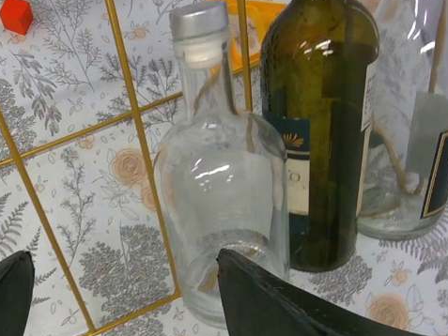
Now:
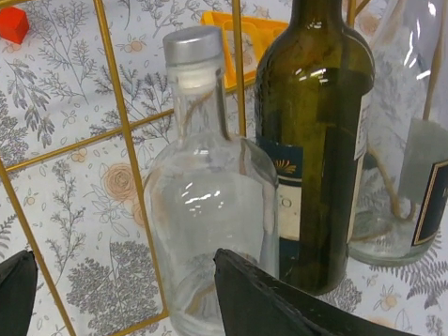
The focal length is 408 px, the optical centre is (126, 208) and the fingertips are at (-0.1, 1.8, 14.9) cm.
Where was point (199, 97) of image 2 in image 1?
[206, 71]
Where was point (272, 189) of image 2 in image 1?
[281, 163]
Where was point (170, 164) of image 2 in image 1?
[178, 141]
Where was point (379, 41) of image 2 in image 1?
[381, 19]
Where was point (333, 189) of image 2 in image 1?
[341, 165]
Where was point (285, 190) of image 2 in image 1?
[294, 164]
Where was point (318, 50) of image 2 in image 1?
[323, 22]
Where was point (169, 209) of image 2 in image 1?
[179, 186]
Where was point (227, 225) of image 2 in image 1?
[237, 201]
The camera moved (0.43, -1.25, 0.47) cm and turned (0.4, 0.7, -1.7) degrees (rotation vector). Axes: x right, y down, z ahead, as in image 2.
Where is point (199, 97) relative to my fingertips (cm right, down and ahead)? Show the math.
Same point in image 1: (206, 71)
Lens distortion: small
With the camera's turn undone = (206, 71) rotated by (-0.4, -0.7, 1.7) degrees = (205, 77)
Shift in y = 77 − 97 = -20 px
Pixels from centre = 77 − 208 = -131 px
Depth = (focal length × move down − pixels from centre × move ahead) / shift = (408 × (-1.25) − (-131) × 0.47) / (-20) = (-510 − (-61.57)) / (-20) = -448.43 / (-20) = 22.4 cm
Right of the camera = (x − centre x) × depth / focal length = (199 − 126) × 22.4 / 408 = 4.0 cm
Down from the camera = (y − centre y) × depth / focal length = (97 − 208) × 22.4 / 408 = -6.1 cm
Offset = (right, down, depth) − fingertips = (4.0, -6.1, 22.4) − (-0.1, 1.8, 14.9) = (4.1, -7.9, 7.5) cm
If I closed now, would that point be between the fingertips? no
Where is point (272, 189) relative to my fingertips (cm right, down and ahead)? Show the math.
Same point in image 1: (281, 163)
Lens distortion: small
With the camera's turn undone = (281, 163) rotated by (-0.4, -0.7, 1.7) degrees = (276, 171)
Shift in y = 171 − 189 = -18 px
Pixels from centre = 171 − 208 = -37 px
Depth = (focal length × move down − pixels from centre × move ahead) / shift = (408 × (-1.25) − (-37) × 0.47) / (-18) = (-510 − (-17.39)) / (-18) = -492.61 / (-18) = 27.4 cm
Right of the camera = (x − centre x) × depth / focal length = (272 − 126) × 27.4 / 408 = 9.8 cm
Down from the camera = (y − centre y) × depth / focal length = (189 − 208) × 27.4 / 408 = -1.3 cm
Offset = (right, down, depth) − fingertips = (9.8, -1.3, 27.4) − (-0.1, 1.8, 14.9) = (9.9, -3.1, 12.5) cm
If I closed now, would that point be between the fingertips? no
